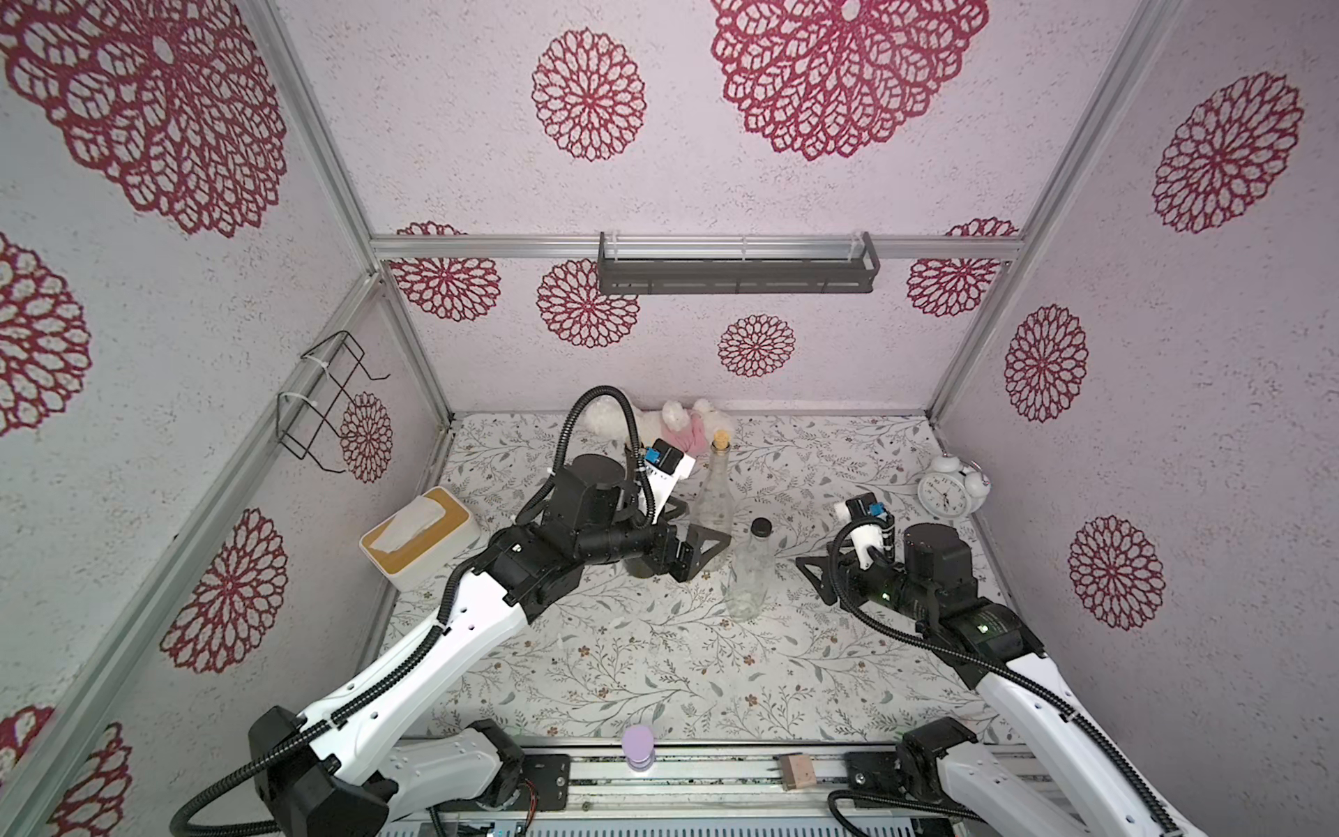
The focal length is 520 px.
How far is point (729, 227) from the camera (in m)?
0.937
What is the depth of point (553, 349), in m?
1.149
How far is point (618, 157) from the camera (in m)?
0.844
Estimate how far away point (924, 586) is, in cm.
58.1
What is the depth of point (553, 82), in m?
0.764
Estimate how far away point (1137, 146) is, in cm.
74.6
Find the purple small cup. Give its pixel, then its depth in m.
(639, 741), 0.706 m
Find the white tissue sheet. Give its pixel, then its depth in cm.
(415, 515), 98.9 cm
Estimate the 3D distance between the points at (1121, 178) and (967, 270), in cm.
25.8
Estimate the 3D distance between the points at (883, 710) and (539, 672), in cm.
55.8
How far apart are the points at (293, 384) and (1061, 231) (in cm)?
126.5
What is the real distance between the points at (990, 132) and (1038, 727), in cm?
85.6
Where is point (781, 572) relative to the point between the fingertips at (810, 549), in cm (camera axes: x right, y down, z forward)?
0.4, 7.9, 20.9
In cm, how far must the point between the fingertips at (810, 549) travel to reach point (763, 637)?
22.7
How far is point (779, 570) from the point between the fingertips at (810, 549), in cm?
23.2
